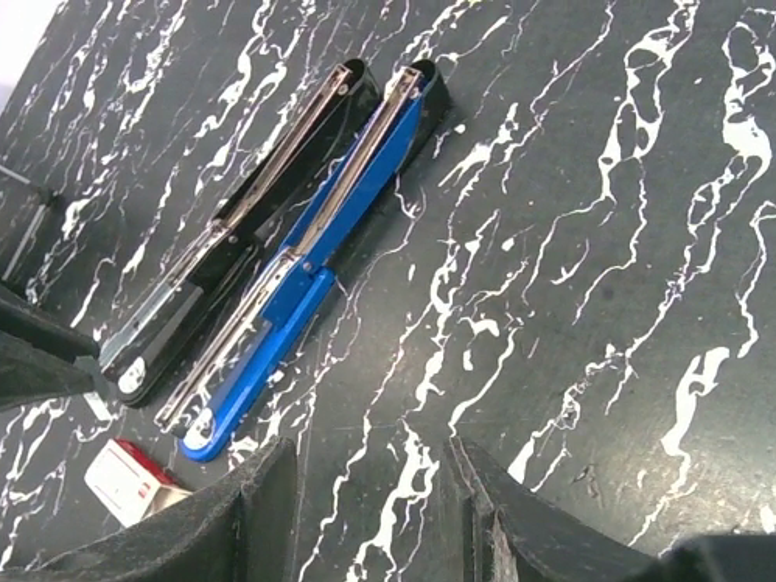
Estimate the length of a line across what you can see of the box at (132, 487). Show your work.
True size ≈ 4.3 cm
Edge pixels: (111, 513), (154, 462)
Size in pixels = sqrt((154 - 111)^2 + (513 - 462)^2) = 67 px
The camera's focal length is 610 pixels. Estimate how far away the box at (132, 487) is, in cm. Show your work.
Depth = focal length * true size / size in pixels = 610 * 4.3 / 67 = 39.1 cm
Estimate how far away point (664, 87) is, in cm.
31.5
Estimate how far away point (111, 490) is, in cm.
41.2
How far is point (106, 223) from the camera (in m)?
0.538
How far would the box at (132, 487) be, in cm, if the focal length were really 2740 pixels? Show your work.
Depth = focal length * true size / size in pixels = 2740 * 4.3 / 67 = 175.9 cm
